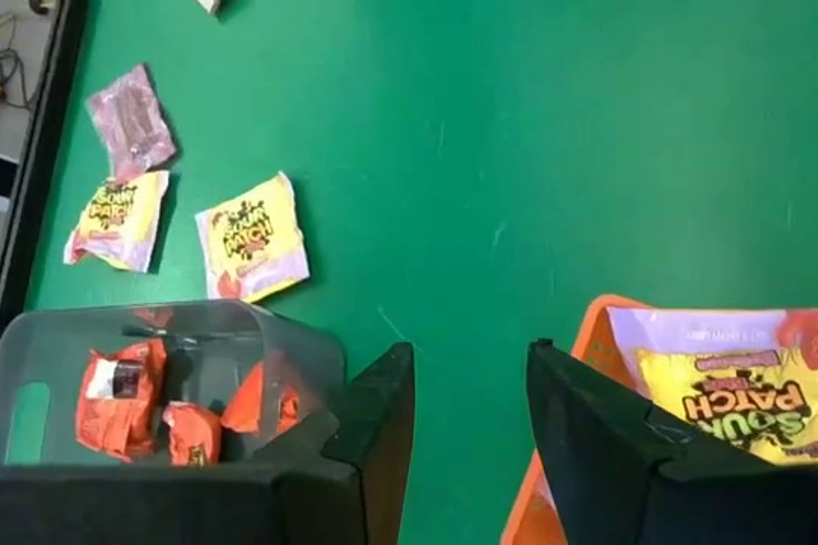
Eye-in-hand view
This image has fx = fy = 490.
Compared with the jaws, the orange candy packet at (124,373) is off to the left.
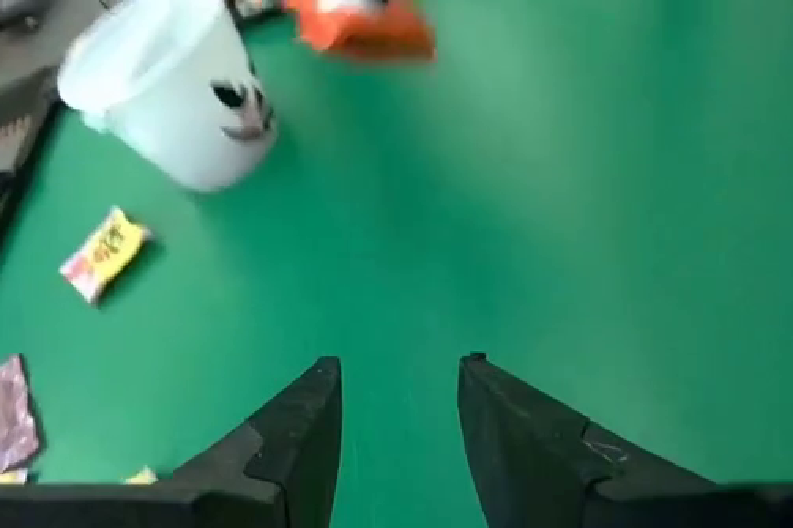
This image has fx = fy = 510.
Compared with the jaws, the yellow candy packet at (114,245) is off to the left.
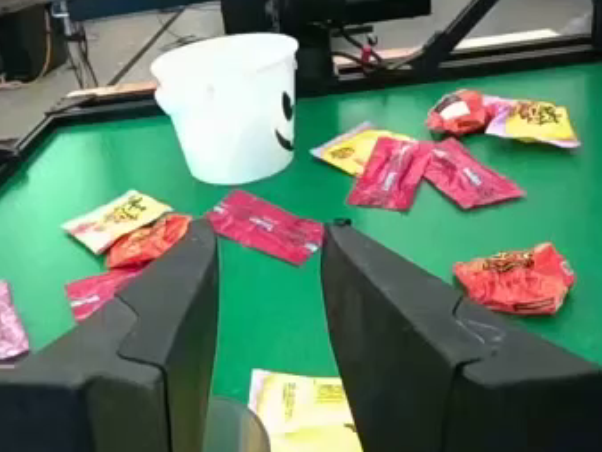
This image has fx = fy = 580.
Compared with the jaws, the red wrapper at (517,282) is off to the right.
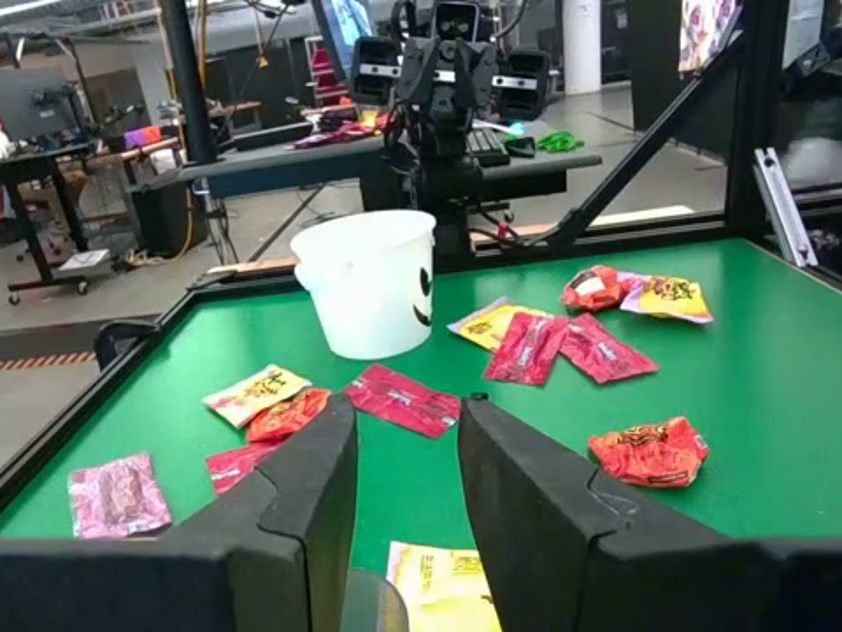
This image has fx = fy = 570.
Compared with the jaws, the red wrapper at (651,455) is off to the right.
